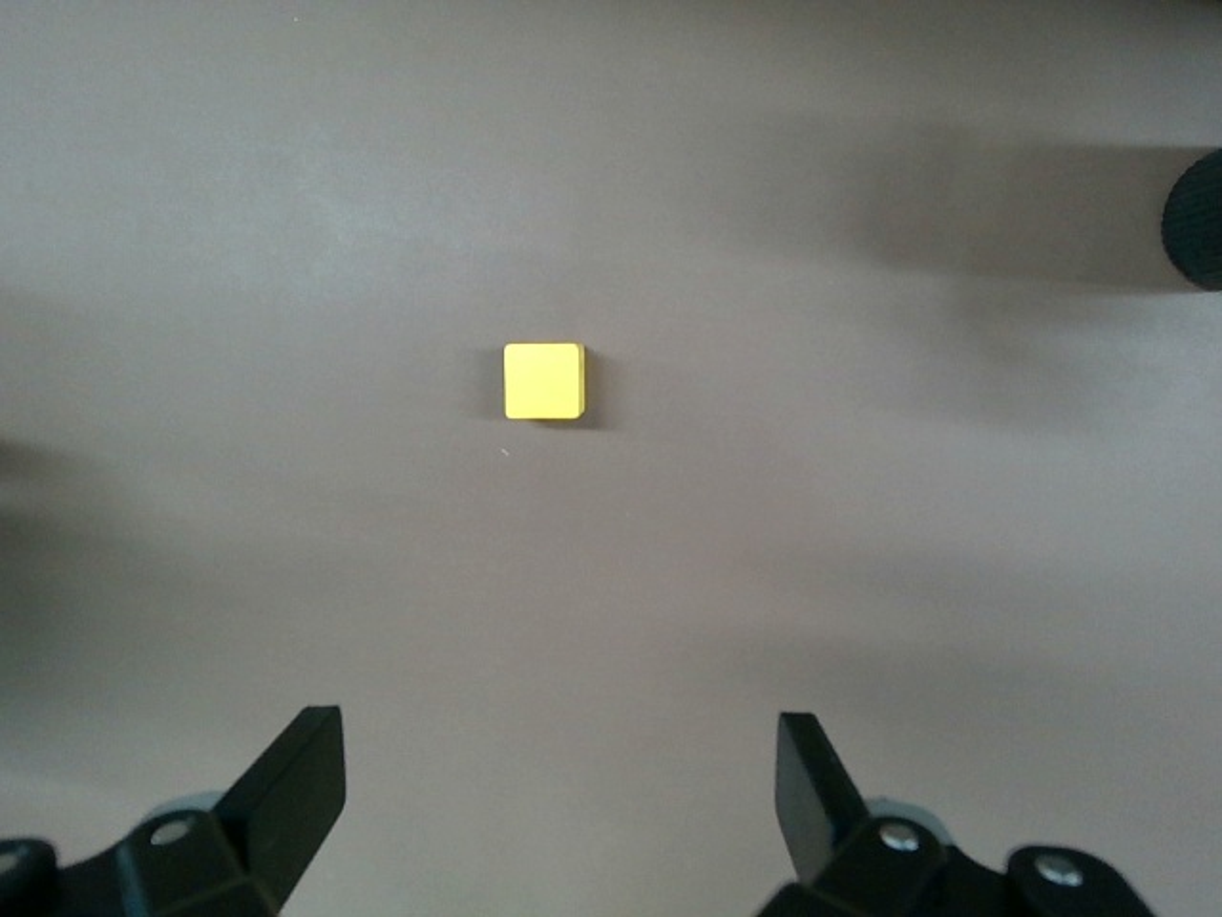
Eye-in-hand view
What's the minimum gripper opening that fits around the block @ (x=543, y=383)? around 5.4 cm
